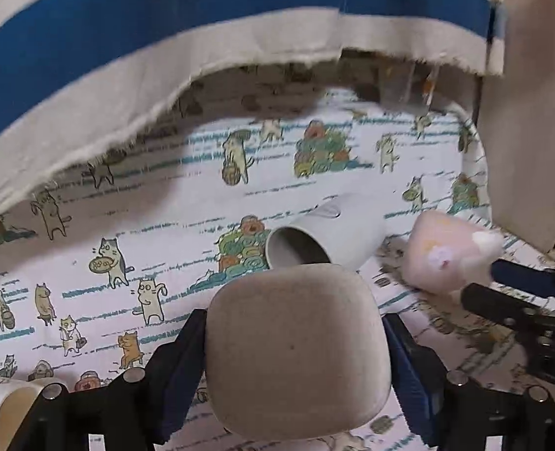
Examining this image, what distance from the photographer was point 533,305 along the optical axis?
0.119 m

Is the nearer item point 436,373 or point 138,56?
point 436,373

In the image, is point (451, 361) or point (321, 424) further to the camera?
point (451, 361)

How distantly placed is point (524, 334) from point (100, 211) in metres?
0.331

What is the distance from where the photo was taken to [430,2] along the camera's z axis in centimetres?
23.6

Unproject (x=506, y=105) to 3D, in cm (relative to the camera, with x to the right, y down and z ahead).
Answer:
(34.4, -18.8, 33.7)

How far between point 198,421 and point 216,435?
0.017m

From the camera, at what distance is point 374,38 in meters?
0.305

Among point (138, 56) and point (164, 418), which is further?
point (138, 56)

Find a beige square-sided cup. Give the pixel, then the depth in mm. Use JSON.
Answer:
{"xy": [297, 350], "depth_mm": 96}

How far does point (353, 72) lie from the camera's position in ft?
1.500

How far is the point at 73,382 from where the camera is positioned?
0.194 metres

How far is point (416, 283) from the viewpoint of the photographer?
0.272 m

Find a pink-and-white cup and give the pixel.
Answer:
(6, 406)

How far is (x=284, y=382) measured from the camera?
0.090 meters

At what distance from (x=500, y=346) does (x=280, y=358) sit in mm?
249

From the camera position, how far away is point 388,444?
0.512ft

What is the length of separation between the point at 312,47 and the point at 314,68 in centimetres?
25.5

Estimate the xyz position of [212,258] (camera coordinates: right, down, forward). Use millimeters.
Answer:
(-68, 34, 312)
